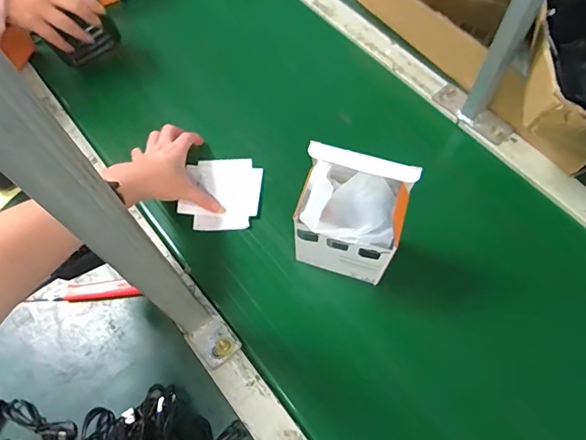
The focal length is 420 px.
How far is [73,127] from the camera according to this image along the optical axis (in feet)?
1.901

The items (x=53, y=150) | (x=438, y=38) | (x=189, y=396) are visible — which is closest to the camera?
(x=53, y=150)

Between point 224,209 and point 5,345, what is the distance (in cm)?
27.5

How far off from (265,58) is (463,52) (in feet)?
1.046

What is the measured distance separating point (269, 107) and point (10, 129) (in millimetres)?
607

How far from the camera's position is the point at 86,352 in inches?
17.60

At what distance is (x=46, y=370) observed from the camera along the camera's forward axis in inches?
17.14

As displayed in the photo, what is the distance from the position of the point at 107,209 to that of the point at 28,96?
0.081 meters

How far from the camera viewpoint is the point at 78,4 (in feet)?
1.742

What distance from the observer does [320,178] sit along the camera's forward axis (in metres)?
0.364

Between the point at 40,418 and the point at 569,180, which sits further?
the point at 569,180

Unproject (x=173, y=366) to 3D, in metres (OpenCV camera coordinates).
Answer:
(-0.125, 0.153, 0.441)

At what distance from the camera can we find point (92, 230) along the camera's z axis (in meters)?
0.235

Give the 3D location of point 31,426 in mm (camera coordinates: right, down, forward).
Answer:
(-257, 202, 414)

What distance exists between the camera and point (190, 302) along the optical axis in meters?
0.387

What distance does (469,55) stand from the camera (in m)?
0.589

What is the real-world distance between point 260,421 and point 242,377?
46mm

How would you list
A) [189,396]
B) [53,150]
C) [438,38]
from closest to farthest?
[53,150], [189,396], [438,38]

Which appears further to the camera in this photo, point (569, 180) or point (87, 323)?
point (569, 180)

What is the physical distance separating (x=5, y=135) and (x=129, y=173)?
262 mm

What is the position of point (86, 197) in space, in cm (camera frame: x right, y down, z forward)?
(-10.4, -1.1, 21.2)

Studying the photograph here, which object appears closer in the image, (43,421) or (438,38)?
(43,421)

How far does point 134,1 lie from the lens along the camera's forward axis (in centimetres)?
72.7
